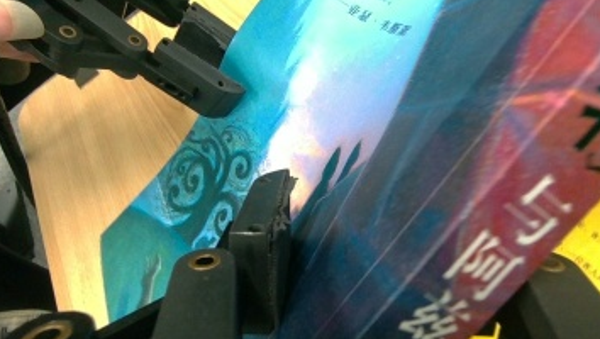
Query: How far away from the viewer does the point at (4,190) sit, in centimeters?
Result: About 127.8 centimeters.
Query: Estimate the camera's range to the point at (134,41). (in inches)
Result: Maybe 6.0 inches.
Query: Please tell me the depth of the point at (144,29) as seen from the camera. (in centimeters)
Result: Estimated at 32.2 centimeters.
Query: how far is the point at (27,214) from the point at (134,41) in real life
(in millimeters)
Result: Roughly 1350 millimeters in a straight line.
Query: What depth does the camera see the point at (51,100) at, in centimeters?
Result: Approximately 32.4 centimeters.
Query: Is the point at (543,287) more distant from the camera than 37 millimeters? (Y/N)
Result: Y
